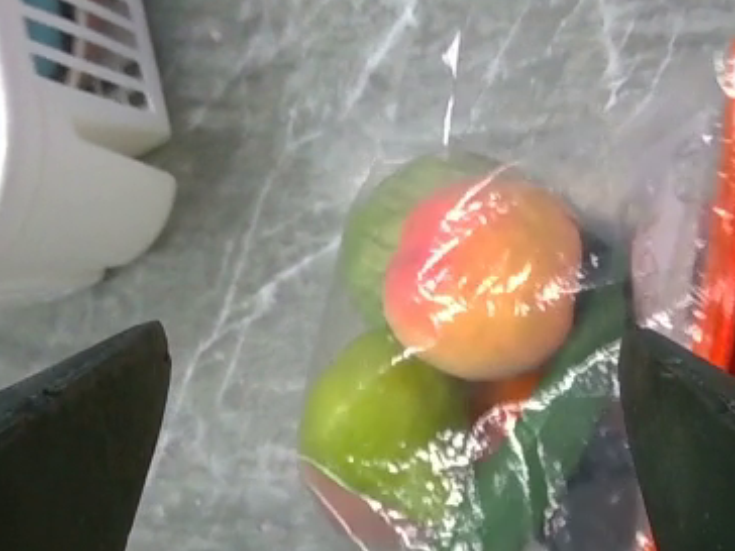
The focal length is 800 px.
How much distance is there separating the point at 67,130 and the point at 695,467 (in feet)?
1.349

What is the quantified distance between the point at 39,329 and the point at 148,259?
12.2 cm

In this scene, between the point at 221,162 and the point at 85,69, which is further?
the point at 221,162

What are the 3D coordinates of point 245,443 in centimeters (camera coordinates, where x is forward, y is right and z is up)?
(52.1, -7.8, -10.8)

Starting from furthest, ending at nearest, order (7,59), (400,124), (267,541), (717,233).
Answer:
(267,541) > (400,124) > (7,59) > (717,233)

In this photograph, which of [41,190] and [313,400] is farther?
[41,190]

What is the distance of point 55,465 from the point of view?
0.110 metres

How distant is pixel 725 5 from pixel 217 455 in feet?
1.328

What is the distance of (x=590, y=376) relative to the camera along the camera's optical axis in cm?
29.7

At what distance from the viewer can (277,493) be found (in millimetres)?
507

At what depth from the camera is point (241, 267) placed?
52.4 cm

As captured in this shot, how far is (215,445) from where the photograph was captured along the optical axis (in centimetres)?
53.2

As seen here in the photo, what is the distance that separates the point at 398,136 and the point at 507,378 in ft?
0.671

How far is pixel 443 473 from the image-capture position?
318 mm

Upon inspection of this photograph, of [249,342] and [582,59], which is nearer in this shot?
[582,59]

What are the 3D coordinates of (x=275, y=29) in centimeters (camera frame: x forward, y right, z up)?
(51.3, -5.9, 16.0)

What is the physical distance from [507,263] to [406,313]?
0.046 meters

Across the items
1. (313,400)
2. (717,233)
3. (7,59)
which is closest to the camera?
(717,233)

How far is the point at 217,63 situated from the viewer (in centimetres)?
53.7

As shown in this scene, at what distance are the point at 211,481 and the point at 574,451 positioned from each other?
30.4 centimetres

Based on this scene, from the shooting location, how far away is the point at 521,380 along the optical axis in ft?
1.004

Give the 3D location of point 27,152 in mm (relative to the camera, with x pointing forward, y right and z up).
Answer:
(409, -172, 63)

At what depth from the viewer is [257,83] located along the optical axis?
520mm
